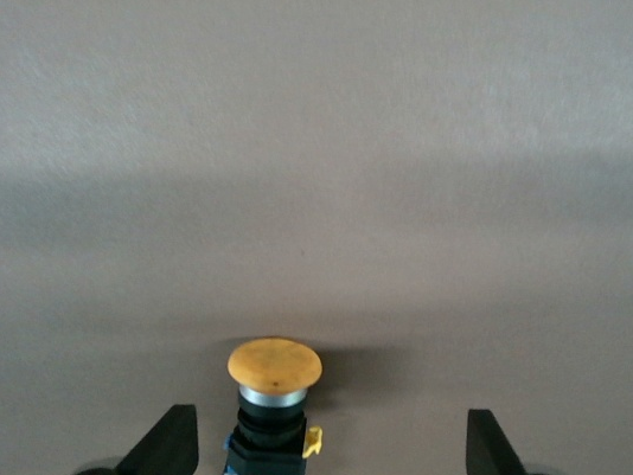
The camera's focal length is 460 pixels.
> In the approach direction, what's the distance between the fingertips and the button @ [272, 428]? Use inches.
Approx. 1.0in.
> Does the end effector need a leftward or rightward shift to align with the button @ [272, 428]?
Left for the button @ [272, 428].
